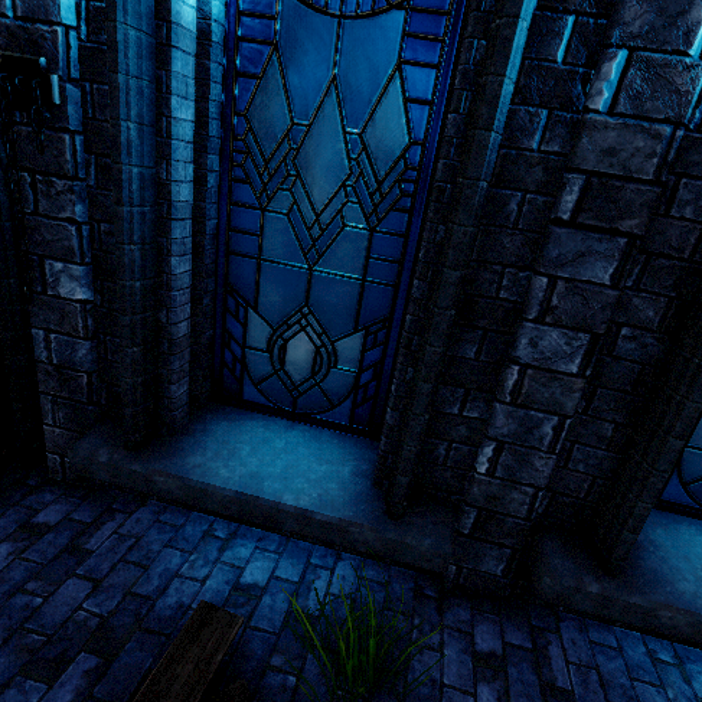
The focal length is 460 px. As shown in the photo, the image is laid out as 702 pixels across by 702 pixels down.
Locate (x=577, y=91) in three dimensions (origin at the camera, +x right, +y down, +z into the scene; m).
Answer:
(1.02, -1.16, 2.11)

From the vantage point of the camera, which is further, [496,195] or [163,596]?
[163,596]

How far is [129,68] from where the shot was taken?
2.25 m

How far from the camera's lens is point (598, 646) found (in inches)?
111

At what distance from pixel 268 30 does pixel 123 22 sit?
2.64 feet

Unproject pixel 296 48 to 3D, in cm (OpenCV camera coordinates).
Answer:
(-31, -169, 265)

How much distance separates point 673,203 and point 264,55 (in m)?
2.30

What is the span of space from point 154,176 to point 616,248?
2.41m

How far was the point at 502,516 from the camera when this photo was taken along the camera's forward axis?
2.81m

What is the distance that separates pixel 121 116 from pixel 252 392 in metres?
1.88

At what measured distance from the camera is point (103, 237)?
2.83 meters

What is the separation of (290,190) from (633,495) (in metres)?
2.62

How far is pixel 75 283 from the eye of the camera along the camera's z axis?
2.89 metres

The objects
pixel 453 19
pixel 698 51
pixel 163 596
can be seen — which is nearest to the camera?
pixel 698 51

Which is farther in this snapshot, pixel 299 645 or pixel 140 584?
pixel 140 584

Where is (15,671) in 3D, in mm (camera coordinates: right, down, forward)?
(-1642, 1569, 2221)

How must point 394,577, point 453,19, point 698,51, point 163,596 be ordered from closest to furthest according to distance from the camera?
point 698,51 → point 453,19 → point 163,596 → point 394,577

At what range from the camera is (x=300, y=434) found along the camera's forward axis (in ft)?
10.9

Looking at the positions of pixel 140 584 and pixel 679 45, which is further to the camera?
pixel 140 584

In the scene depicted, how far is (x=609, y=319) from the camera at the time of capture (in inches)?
91.5

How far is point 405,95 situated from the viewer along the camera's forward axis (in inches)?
103

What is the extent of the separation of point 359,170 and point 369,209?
228 mm

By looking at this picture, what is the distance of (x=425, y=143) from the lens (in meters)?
2.67
